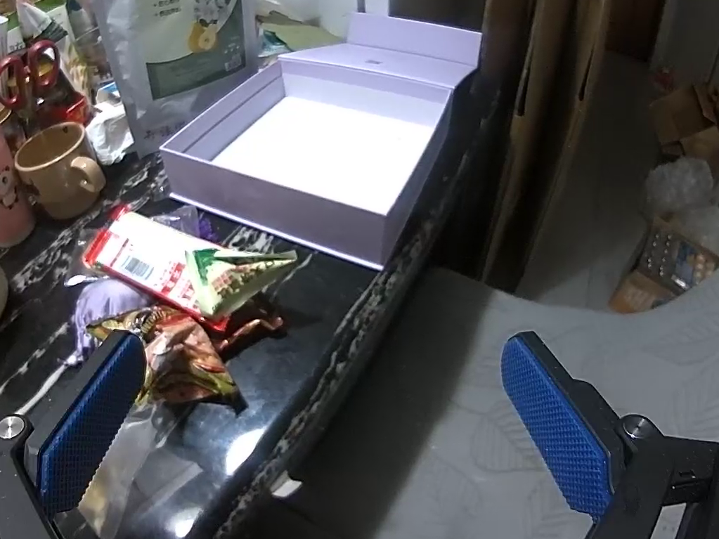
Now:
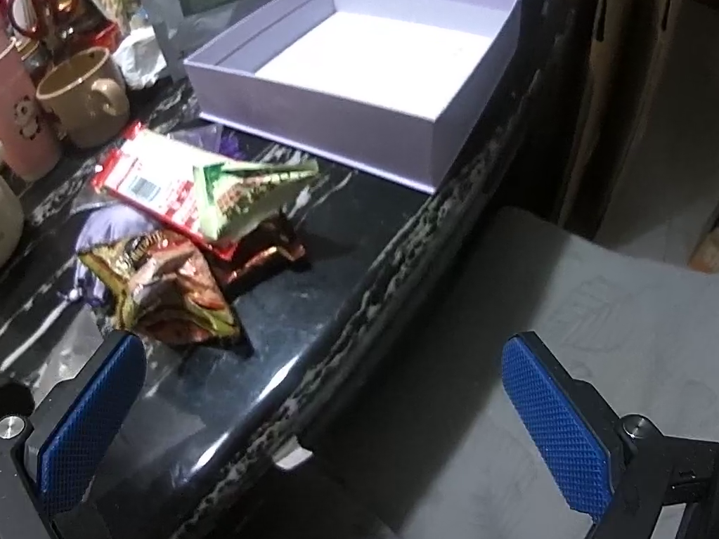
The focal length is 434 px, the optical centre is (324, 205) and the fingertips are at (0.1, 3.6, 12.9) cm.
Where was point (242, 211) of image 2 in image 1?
[234, 291]
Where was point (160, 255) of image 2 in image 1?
[169, 329]
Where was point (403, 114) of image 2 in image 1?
[360, 209]
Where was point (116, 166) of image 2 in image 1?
[106, 245]
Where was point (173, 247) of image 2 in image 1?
[176, 321]
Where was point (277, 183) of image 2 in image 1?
[263, 269]
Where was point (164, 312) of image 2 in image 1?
[172, 376]
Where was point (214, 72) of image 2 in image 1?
[188, 160]
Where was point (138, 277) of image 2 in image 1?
[153, 349]
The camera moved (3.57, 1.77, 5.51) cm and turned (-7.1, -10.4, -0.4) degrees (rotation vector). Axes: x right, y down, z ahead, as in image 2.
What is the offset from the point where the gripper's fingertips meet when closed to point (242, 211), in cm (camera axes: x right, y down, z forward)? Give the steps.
Same point in image 1: (234, 291)
Lens distortion: small
Corrected for the turn = (234, 291) rotated by (7.1, 10.4, 0.4) degrees = (315, 235)
Parallax in x = 315 − 242 = 73 px
Pixels from centre = 315 − 324 = -9 px
Depth = (focal length × move right − pixels from centre × move ahead) / parallax = (434 × 3.57 − (-9) × 5.51) / 73 = (1549.38 − (-49.59)) / 73 = 1598.97 / 73 = 21.9 cm
Right of the camera = (x − centre x) × depth / focal length = (242 − 324) × 21.9 / 434 = -4.1 cm
Down from the camera = (y − centre y) × depth / focal length = (211 − 205) × 21.9 / 434 = 0.3 cm
Offset = (right, down, depth) − fingertips = (-4.1, 0.3, 21.9) − (0.1, 3.6, 12.9) = (-4.2, -3.3, 9.0) cm
Between the fingers? no
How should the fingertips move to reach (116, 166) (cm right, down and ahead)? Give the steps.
Same point in image 1: (106, 245)
Lens distortion: large, but it mostly cancels out here
Corrected for the turn = (106, 245) rotated by (7.1, 10.4, 0.4) degrees = (198, 189)
Parallax in x = 198 − 116 = 82 px
Pixels from centre = 198 − 324 = -126 px
Depth = (focal length × move right − pixels from centre × move ahead) / parallax = (434 × 3.57 − (-126) × 5.51) / 82 = (1549.38 − (-694.26)) / 82 = 2243.64 / 82 = 27.4 cm
Right of the camera ≈ -14.4 cm
Down from the camera ≈ -2.7 cm
Offset = (right, down, depth) − fingertips = (-14.4, -2.7, 27.4) − (0.1, 3.6, 12.9) = (-14.5, -6.3, 14.5) cm
Between the fingers? no
